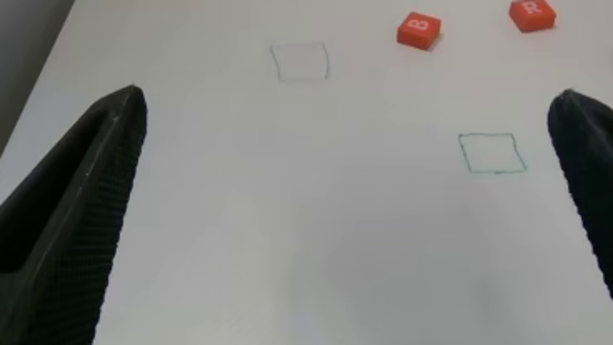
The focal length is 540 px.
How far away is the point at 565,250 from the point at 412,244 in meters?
0.094

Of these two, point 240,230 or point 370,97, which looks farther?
point 370,97

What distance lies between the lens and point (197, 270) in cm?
34.8

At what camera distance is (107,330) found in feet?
1.070

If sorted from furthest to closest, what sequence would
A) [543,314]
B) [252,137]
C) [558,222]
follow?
[252,137]
[558,222]
[543,314]

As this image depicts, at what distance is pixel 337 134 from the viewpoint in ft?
1.364

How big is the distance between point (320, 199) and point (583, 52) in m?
0.272

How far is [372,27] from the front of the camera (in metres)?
0.498

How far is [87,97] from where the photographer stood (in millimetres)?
462

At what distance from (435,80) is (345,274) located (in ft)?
0.638

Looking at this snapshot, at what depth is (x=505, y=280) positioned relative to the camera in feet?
1.080

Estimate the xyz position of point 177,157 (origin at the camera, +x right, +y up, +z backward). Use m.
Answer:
(-0.098, 0.012, -0.411)

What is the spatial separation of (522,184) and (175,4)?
1.247 ft

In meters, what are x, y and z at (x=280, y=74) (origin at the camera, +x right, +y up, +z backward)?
(-0.022, 0.086, -0.464)

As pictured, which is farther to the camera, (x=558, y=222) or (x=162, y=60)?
(x=162, y=60)

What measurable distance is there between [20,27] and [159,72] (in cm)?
19.7

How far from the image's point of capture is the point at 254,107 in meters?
0.440

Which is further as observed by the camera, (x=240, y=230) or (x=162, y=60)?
(x=162, y=60)

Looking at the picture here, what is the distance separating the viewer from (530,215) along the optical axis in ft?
1.174

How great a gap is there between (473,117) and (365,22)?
15.2 cm

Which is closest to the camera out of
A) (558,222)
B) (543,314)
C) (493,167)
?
(543,314)

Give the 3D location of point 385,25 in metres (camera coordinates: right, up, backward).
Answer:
(0.075, 0.139, -0.499)

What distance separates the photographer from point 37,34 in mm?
582
